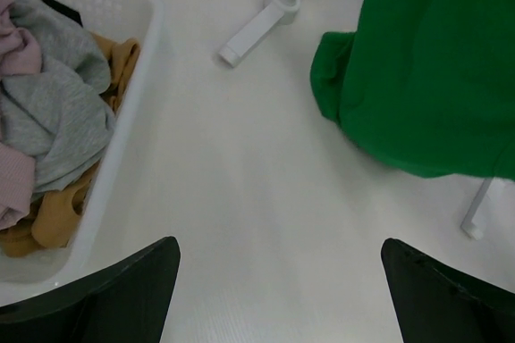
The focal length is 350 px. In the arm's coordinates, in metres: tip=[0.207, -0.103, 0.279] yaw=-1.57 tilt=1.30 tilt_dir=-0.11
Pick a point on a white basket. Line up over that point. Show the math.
White basket: pixel (118, 11)
Going straight down, the gripper lands at: (192, 308)
Offset right in the picture ≈ -0.132 m
Offset up in the picture ≈ 0.312 m
Picture right, in the arm's axes = (cos(yaw), sin(yaw)) = (cos(-1.57), sin(-1.57)) = (0.001, -1.000)
Picture up, in the arm's axes = (-sin(yaw), cos(yaw)) = (1.000, 0.001)
Move = offset right * picture right + offset up * picture up = -0.132 * (0.001, -1.000) + 0.312 * (1.000, 0.001) = (0.312, 0.132) m
New position = tip + move = (0.207, -0.103) + (0.312, 0.132) = (0.519, 0.029) m
Distance to move = sqrt(0.312^2 + 0.132^2) = 0.339 m
Lined up before the move (within 0.02 m)? 0.339 >= 0.02, so no
